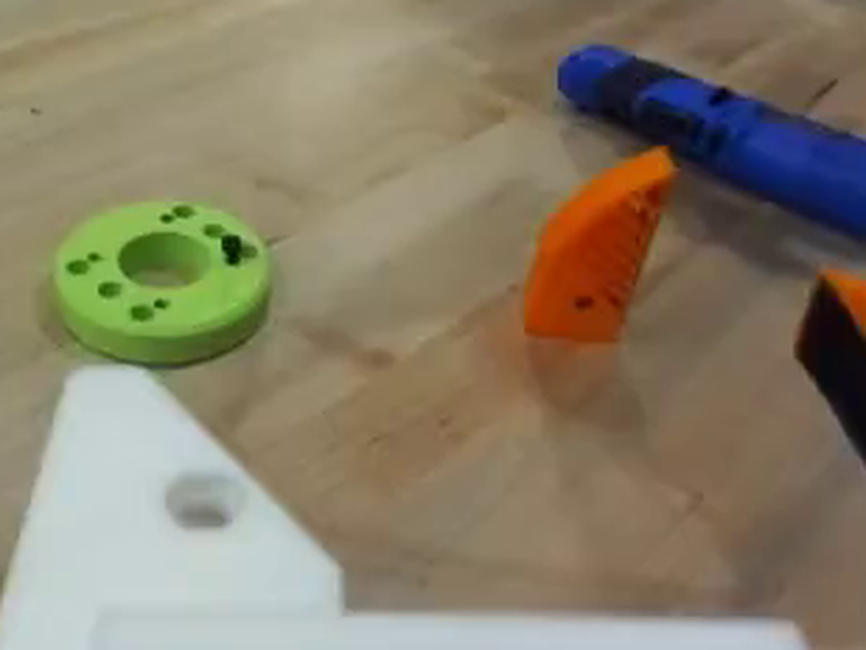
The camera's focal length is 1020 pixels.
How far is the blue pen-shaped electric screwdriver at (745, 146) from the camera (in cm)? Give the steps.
Actual span ≈ 4.3 cm
Opposite edges: (732, 183), (762, 104)
Span in the image = √((762 - 732)² + (183 - 104)²) = 85 px
Distance = focal length · actual span / span in the image = 1020 · 4.3 / 85 = 51.6 cm
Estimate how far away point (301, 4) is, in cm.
68.2
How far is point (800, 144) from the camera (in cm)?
51.5
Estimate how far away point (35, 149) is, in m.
0.51
